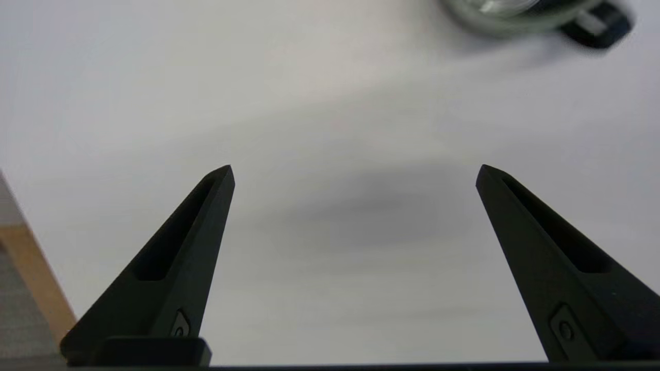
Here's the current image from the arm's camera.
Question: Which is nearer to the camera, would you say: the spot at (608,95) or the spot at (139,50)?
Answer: the spot at (608,95)

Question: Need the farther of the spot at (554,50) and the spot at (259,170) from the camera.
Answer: the spot at (259,170)

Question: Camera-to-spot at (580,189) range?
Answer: 19.6 centimeters

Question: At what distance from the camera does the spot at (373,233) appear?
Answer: 23.0 centimeters

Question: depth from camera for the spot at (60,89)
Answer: 24.5 centimeters

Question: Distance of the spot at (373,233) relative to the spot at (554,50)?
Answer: 14.9 centimeters

